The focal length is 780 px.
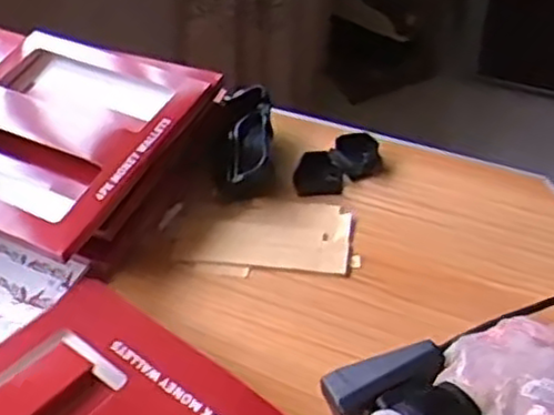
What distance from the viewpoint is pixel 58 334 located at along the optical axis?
48.0 centimetres

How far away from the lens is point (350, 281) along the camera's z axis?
1.842 ft

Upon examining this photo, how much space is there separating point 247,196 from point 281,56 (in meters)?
1.278

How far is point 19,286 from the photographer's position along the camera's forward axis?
21.71 inches

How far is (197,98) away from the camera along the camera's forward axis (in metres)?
0.600

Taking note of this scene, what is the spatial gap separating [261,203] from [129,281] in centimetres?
12.5

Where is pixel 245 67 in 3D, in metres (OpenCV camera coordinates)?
(-0.074, -0.336, 1.853)

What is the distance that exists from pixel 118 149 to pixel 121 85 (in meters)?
0.092

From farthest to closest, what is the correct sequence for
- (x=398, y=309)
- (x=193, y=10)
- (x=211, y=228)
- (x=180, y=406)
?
1. (x=193, y=10)
2. (x=211, y=228)
3. (x=398, y=309)
4. (x=180, y=406)

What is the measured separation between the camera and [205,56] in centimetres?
177.8

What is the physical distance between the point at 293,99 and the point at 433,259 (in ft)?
4.891

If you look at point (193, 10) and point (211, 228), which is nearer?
point (211, 228)

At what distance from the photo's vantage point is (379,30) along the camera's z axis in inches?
83.92

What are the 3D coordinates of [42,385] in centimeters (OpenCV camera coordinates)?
(-13.8, 10.5, 45.3)

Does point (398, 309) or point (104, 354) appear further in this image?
point (398, 309)

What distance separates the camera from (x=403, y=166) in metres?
0.646

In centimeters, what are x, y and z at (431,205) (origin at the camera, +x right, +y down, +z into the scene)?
(12.1, -0.1, 61.5)

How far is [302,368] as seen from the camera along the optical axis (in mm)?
511

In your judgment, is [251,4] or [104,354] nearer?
[104,354]

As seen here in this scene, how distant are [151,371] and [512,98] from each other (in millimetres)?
1693

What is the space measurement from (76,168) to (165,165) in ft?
0.228

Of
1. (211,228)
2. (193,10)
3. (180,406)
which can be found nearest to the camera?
(180,406)

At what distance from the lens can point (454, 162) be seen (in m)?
0.645
